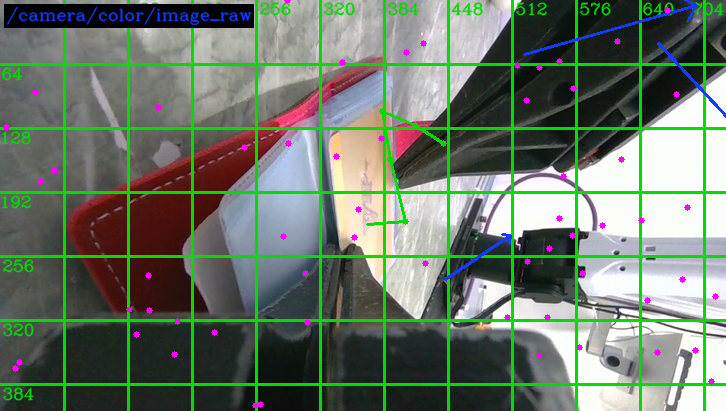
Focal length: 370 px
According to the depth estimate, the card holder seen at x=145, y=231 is 9cm from the camera.
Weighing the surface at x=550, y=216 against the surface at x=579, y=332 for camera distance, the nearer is the surface at x=550, y=216.
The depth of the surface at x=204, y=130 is 10cm.
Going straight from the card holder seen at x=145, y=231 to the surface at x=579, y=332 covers 112cm.
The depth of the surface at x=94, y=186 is 8cm.
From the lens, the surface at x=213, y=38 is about 10cm away.
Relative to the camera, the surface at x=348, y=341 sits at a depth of 3cm.
